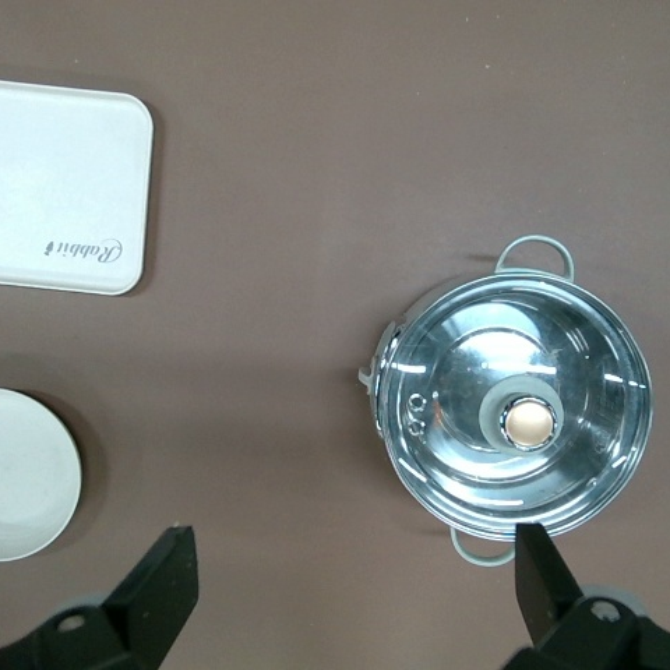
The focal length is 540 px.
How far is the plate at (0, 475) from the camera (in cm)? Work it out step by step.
True size ≈ 19.2 cm
Opposite edges: (11, 391), (11, 560)
Apparent size = 560 - 391 = 169 px
Distance = focal length × true size / apparent size = 540 × 19.2 / 169 = 61.3 cm
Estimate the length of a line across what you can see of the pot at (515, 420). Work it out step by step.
True size ≈ 24.2 cm
Opposite edges: (396, 473), (630, 333)
Apparent size = √((630 - 396)² + (473 - 333)²) = 273 px
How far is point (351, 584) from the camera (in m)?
0.627
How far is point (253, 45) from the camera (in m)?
0.589
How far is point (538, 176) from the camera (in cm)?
59.3
